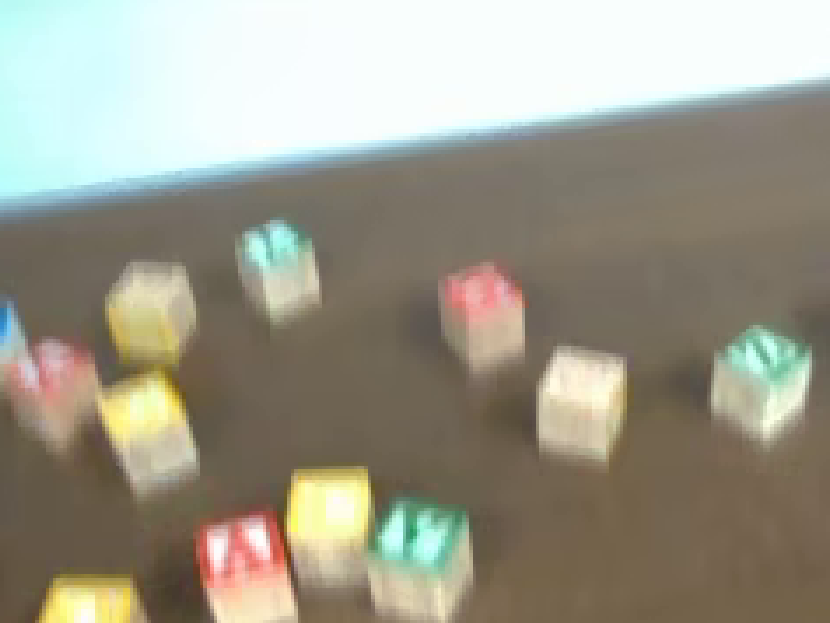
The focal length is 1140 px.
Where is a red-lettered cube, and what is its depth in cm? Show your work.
Pixel: (236, 544)
Opposite edges: (204, 590), (286, 569)
Span in the image = sqrt((286 - 204)^2 + (590 - 569)^2) = 85 px
Actual span ≈ 3.0 cm
Distance from the camera = focal length * actual span / span in the image = 1140 * 3.0 / 85 = 40.2 cm
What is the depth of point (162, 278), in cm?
54.8
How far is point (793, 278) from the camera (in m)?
0.570
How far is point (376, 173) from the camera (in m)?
0.669
